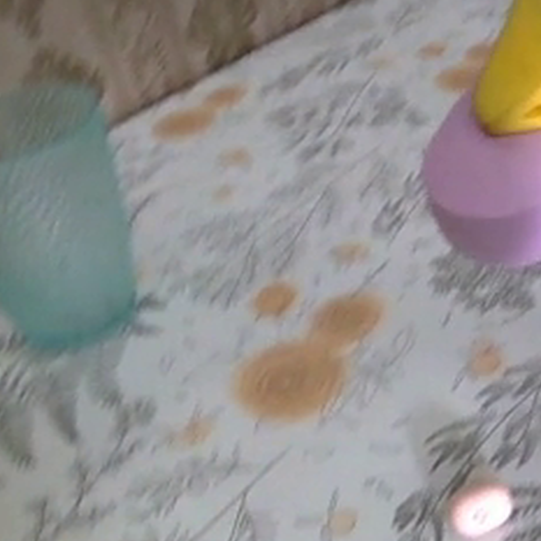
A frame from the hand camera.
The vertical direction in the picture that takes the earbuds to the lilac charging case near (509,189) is up.
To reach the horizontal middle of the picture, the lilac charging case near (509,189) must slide left.
